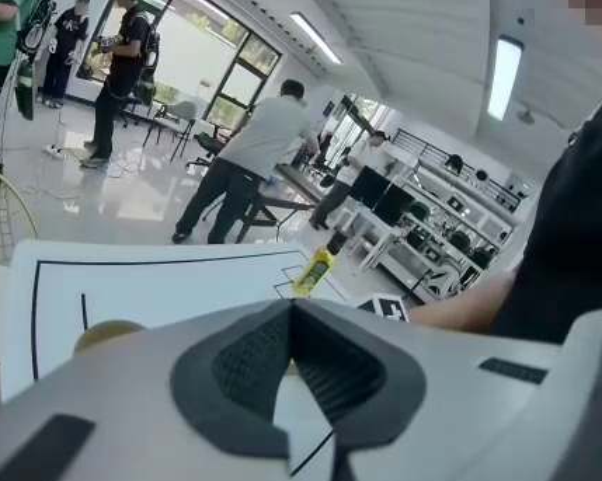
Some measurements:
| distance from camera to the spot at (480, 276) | 2.67 m |
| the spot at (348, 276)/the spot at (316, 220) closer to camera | the spot at (348, 276) |
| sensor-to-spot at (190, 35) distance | 2.25 m |
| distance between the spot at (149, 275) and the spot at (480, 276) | 3.76 m |
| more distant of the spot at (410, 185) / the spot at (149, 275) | the spot at (410, 185) |
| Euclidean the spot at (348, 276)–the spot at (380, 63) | 3.20 m |
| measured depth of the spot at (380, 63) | 2.48 m |
